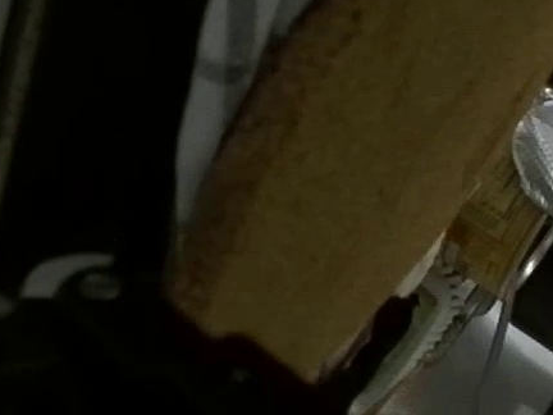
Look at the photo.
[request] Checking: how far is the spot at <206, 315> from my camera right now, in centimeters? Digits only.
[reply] 17.9
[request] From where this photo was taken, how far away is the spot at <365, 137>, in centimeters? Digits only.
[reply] 19.4
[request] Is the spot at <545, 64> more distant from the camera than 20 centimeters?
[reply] Yes
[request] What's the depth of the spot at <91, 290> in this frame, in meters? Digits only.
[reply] 0.117
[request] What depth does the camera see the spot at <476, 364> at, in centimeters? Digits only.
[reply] 74.6
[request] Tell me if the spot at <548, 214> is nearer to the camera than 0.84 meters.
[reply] Yes
